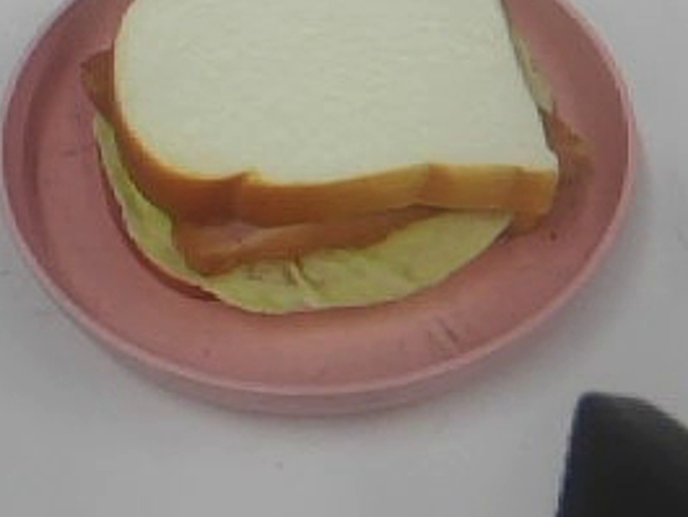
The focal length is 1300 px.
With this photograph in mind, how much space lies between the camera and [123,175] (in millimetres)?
407

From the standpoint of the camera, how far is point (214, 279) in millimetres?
392

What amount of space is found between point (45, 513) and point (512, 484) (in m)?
0.135

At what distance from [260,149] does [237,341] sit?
0.197ft

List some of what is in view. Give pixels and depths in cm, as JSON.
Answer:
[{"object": "plate", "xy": [73, 245], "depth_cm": 42.0}]

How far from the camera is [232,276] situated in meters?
0.393

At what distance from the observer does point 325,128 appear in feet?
1.297

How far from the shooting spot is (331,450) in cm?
39.1

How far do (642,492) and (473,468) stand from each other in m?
0.287

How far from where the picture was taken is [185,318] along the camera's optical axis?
1.329ft

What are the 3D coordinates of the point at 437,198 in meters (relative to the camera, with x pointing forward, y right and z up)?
(0.396, 0.028, 0.018)

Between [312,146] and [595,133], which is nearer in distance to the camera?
[312,146]

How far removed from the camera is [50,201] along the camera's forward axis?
1.406ft

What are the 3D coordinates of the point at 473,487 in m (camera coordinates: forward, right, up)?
(0.387, 0.037, -0.065)

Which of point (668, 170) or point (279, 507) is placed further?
point (668, 170)

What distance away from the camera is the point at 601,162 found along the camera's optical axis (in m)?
0.425

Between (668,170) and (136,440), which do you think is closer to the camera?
(136,440)

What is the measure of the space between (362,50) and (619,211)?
9.3 cm
